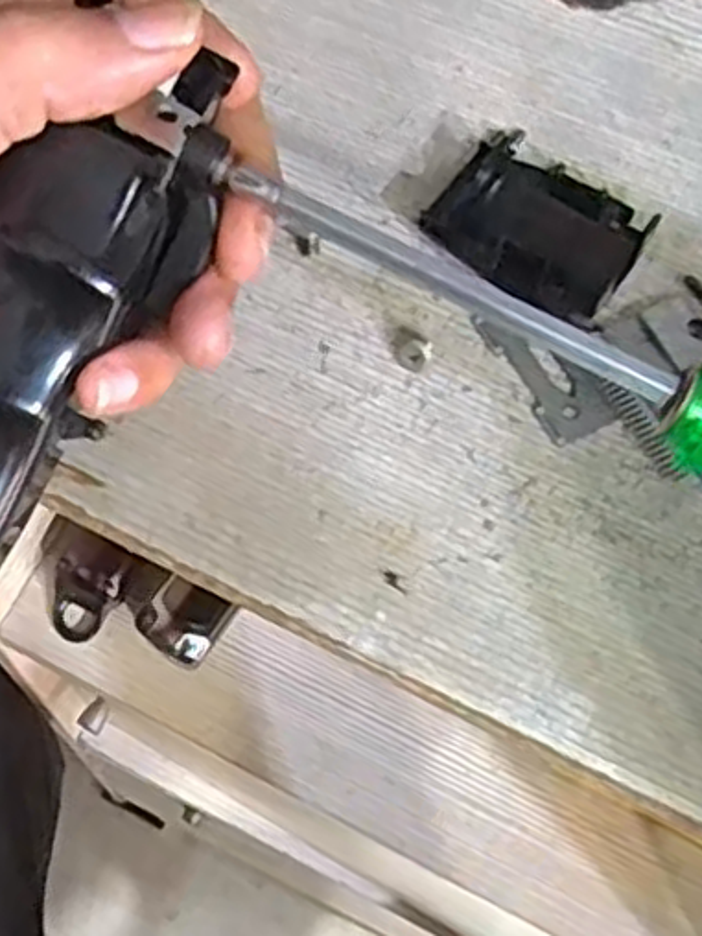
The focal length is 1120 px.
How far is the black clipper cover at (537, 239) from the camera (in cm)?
29.4
